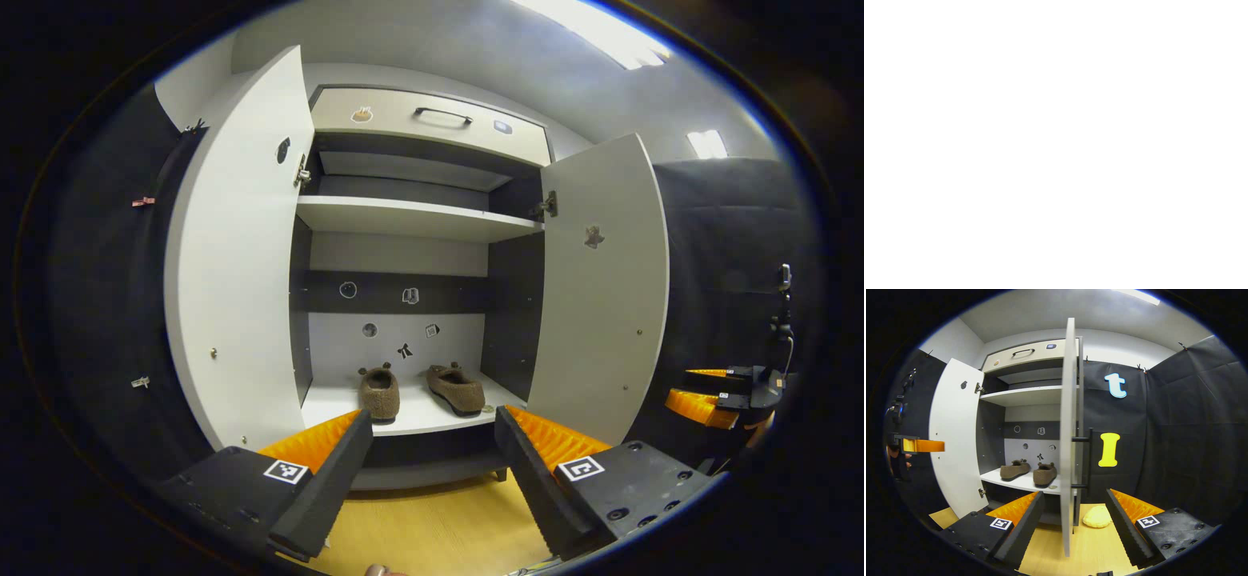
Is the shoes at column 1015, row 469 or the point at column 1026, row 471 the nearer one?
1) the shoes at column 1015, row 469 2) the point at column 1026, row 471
1) the shoes at column 1015, row 469

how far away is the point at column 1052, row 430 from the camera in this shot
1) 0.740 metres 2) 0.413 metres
1) 0.740 metres

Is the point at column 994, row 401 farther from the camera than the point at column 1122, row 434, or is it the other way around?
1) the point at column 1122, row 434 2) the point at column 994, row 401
1) the point at column 1122, row 434

